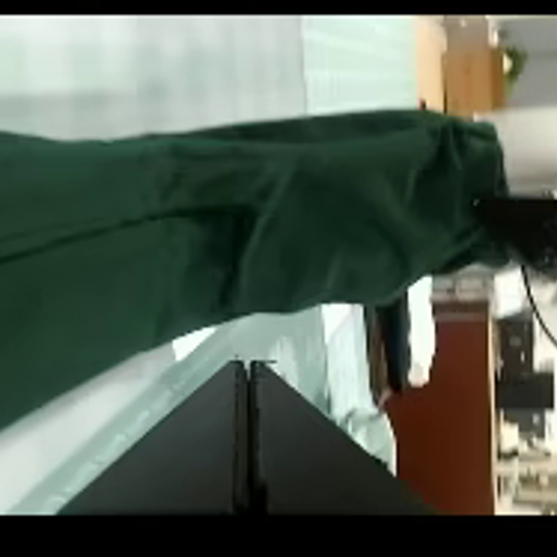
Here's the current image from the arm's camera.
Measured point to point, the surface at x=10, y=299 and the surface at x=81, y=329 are 2.2 inches apart.
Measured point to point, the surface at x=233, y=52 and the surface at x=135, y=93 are 7.6 inches apart.
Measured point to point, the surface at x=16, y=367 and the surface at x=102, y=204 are 3.7 inches apart.
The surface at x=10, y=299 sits 12.8 inches from the camera.
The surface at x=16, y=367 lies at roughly 13.2 inches from the camera.
